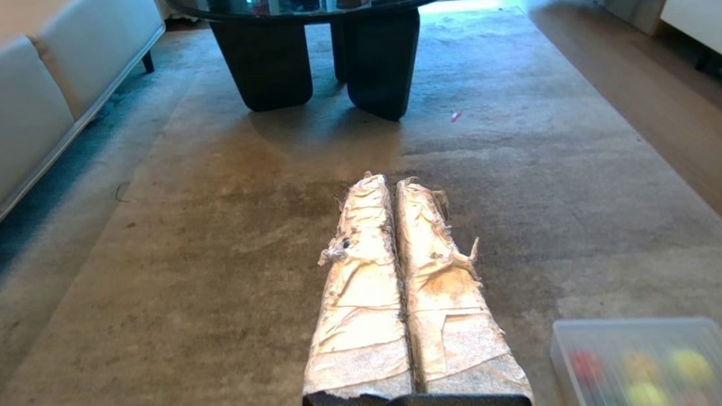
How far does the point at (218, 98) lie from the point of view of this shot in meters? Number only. 1.60
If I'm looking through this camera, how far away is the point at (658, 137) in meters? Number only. 1.25
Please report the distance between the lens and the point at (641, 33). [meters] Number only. 1.85
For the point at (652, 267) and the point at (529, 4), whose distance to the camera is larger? point at (529, 4)
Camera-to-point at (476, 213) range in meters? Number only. 1.04
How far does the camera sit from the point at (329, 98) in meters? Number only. 1.54
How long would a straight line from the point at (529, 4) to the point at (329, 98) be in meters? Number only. 1.34
